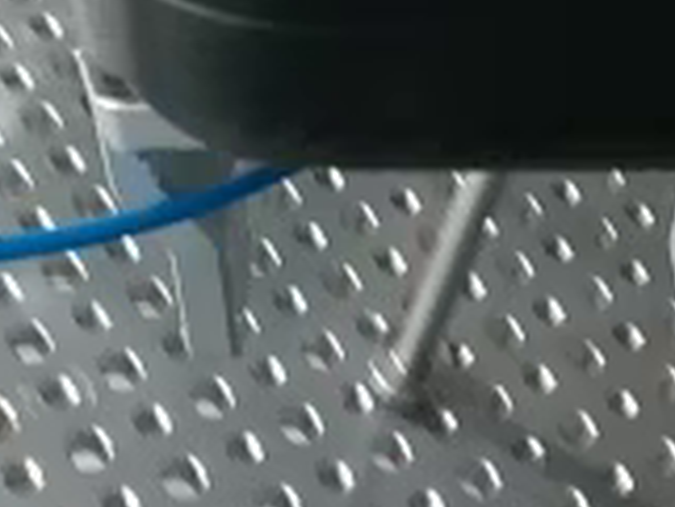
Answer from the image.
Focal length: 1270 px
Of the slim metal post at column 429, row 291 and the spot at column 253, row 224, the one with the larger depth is the spot at column 253, row 224.
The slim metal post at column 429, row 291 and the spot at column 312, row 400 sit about 3.9 centimeters from each other.
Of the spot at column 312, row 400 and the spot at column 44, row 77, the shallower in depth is the spot at column 312, row 400.
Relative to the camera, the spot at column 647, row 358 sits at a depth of 30.1 centimeters.
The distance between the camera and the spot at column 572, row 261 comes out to 31.5 centimeters.
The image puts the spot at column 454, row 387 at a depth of 28.6 centimeters.
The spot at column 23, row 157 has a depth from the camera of 30.2 centimeters.
